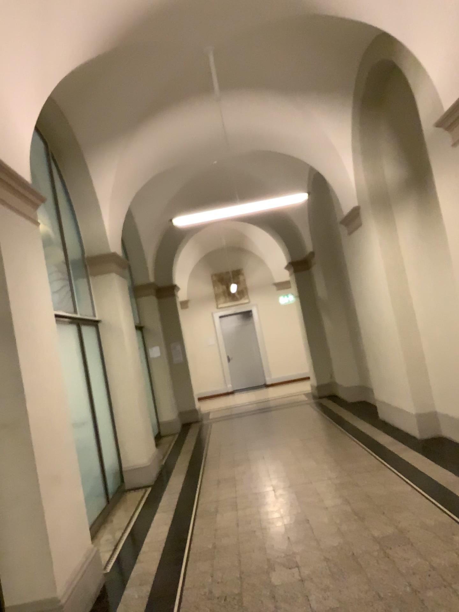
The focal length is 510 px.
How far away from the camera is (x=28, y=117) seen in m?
3.79

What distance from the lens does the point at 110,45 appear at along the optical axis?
16.3 feet

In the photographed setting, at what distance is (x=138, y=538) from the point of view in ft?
14.9

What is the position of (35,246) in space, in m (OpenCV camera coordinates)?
(-1.34, -0.37, 3.57)

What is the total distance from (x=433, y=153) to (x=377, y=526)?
10.2 ft

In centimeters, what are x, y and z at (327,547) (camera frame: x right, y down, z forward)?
(71, 178, 368)

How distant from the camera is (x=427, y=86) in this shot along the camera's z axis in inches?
167

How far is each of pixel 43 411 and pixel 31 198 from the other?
1.50 metres

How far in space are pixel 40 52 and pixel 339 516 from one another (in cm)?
430

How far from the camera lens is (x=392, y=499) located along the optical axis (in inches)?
170

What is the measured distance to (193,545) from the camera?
417 cm

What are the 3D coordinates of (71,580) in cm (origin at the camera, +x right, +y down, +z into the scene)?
(-100, 180, 328)

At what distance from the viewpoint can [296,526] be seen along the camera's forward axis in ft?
13.6

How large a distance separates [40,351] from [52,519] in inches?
41.7

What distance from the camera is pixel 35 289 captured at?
3.45 m

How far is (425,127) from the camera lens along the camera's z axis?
445 cm
